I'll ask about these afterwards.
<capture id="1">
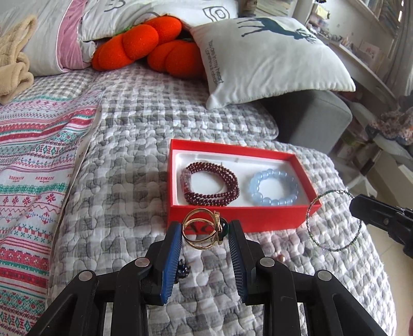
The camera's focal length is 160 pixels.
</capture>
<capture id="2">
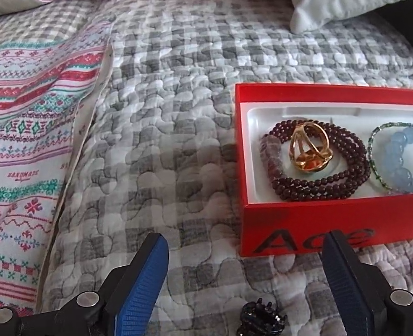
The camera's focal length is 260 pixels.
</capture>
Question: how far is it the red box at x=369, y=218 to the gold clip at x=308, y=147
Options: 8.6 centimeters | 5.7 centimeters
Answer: 5.7 centimeters

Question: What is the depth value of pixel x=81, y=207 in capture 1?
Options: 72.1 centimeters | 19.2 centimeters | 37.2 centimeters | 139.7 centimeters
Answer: 19.2 centimeters

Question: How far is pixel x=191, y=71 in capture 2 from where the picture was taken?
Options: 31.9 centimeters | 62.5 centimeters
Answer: 31.9 centimeters

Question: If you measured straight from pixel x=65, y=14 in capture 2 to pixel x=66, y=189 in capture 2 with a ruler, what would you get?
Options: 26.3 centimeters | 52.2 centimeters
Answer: 52.2 centimeters

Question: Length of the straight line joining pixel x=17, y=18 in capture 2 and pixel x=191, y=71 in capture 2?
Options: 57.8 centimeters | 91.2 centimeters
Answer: 57.8 centimeters

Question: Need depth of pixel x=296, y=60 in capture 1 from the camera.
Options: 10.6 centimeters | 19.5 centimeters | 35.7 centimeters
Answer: 35.7 centimeters

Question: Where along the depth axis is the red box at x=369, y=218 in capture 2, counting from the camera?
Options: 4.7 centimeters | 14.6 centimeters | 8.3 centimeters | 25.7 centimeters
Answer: 14.6 centimeters

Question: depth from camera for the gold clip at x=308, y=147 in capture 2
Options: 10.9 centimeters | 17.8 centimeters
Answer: 17.8 centimeters

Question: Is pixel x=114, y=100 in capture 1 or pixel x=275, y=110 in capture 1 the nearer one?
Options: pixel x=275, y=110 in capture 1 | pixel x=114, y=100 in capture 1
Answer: pixel x=114, y=100 in capture 1

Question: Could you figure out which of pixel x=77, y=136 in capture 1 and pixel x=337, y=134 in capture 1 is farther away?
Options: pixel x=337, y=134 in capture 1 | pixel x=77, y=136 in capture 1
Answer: pixel x=337, y=134 in capture 1

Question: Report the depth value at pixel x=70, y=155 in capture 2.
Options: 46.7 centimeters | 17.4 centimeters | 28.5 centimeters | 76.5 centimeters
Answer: 28.5 centimeters

